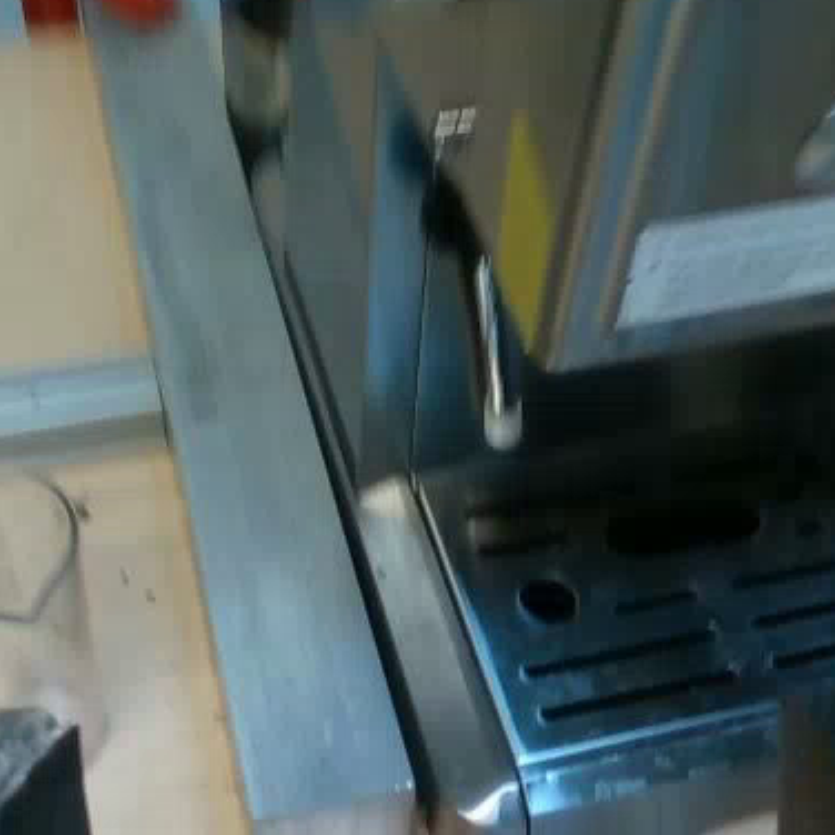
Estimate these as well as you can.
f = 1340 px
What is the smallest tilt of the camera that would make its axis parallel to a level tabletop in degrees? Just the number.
49
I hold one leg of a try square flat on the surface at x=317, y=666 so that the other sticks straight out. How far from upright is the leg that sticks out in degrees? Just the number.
1
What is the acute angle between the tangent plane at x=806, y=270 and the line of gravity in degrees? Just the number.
1
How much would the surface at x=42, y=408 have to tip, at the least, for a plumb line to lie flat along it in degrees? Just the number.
75
